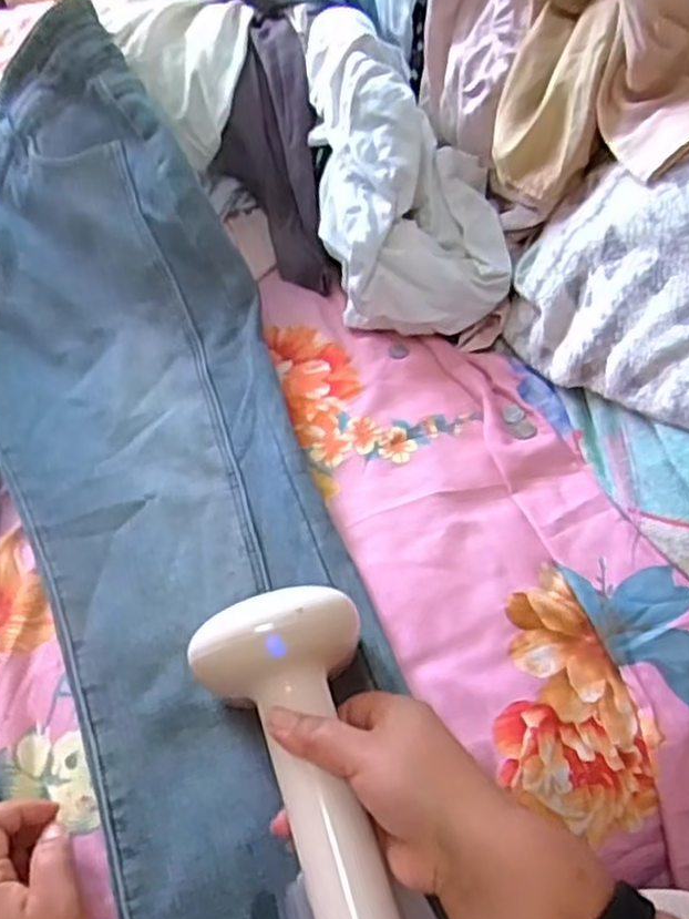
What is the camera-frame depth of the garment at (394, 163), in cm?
72.3
